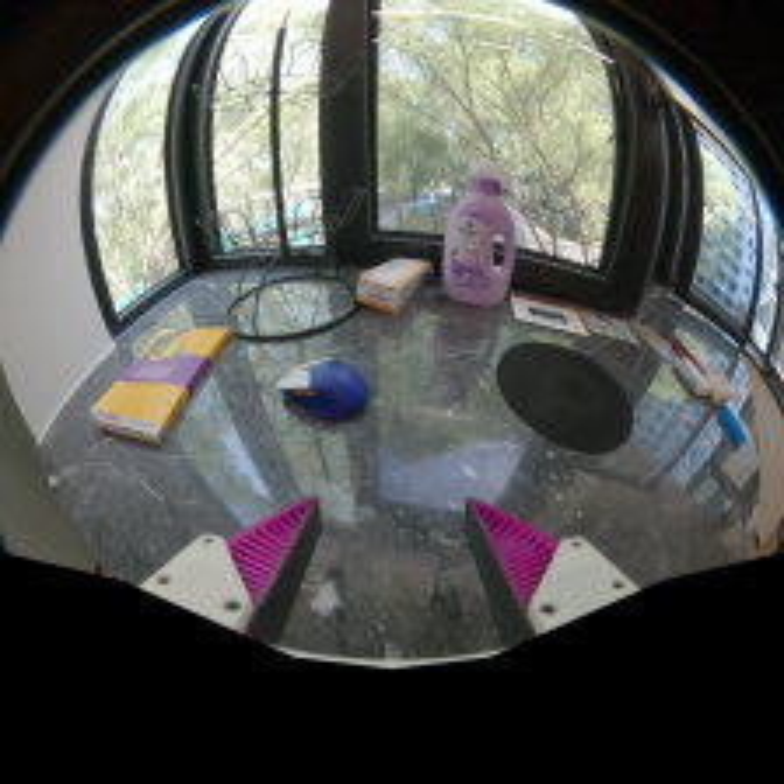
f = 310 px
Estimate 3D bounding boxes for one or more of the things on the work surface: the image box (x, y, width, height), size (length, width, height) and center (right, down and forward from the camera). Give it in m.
- blue computer mouse: [280, 357, 88, 63], [0.094, 0.050, 0.038], [-0.074, -0.001, 0.332] m

